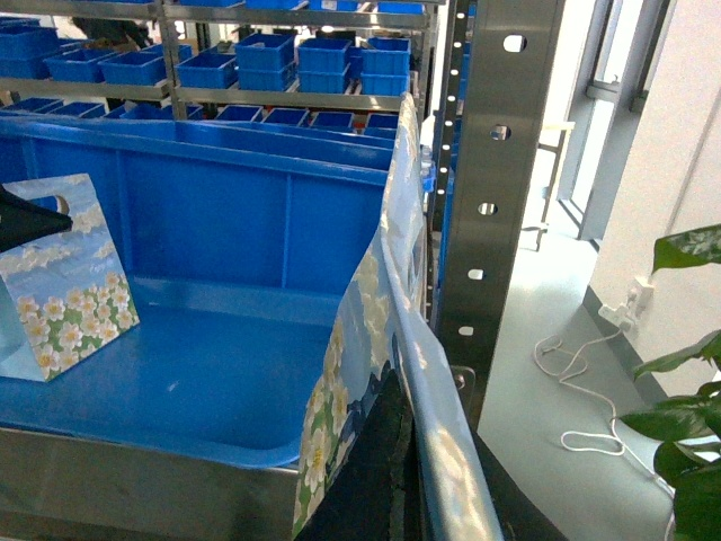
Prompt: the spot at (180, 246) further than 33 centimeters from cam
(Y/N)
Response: Y.

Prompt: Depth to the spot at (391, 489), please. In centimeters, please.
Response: 6.6 centimeters.

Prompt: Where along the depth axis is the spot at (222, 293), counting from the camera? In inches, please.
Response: 19.8 inches.

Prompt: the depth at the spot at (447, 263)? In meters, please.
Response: 0.323 meters.

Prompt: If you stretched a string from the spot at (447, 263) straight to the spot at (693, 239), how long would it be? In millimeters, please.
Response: 745 millimeters.

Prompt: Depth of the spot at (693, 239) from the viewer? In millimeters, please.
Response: 829 millimeters.

